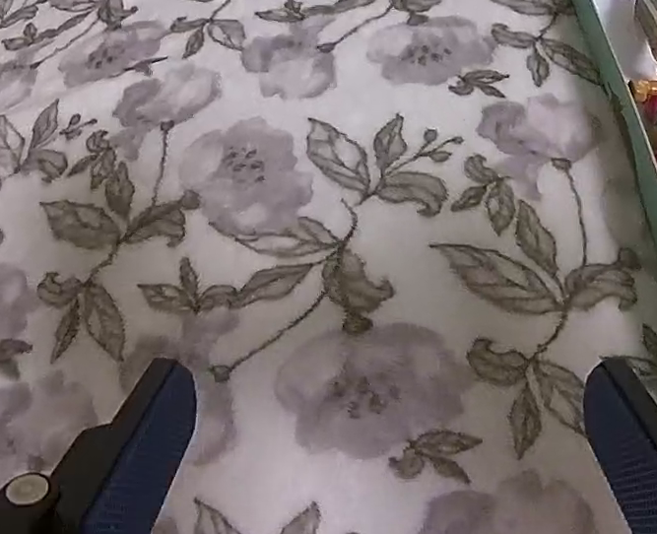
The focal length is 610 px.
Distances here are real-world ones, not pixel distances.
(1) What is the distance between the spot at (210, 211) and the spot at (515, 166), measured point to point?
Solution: 151 millimeters
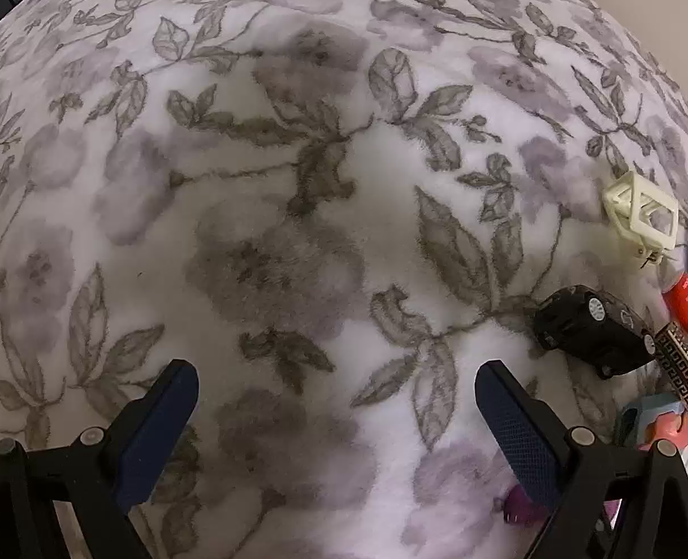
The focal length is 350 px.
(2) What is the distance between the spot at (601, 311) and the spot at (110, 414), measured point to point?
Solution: 208 millimeters
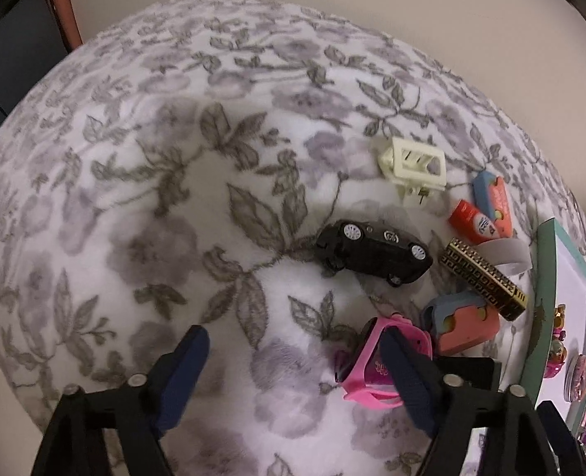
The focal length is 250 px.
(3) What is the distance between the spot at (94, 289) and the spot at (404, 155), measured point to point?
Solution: 245 millimeters
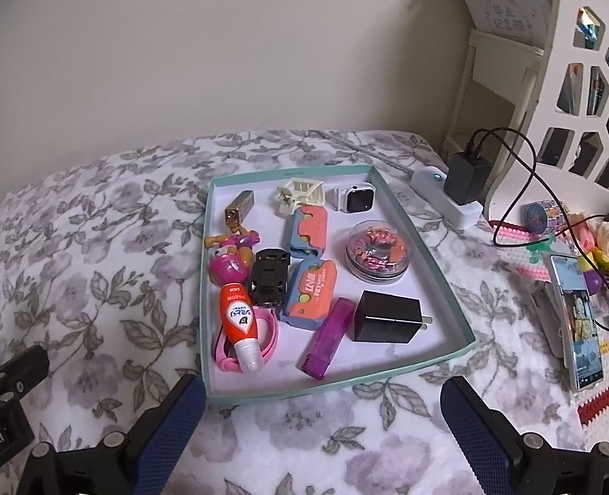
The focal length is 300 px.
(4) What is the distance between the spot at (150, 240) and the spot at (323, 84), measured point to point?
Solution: 429 millimeters
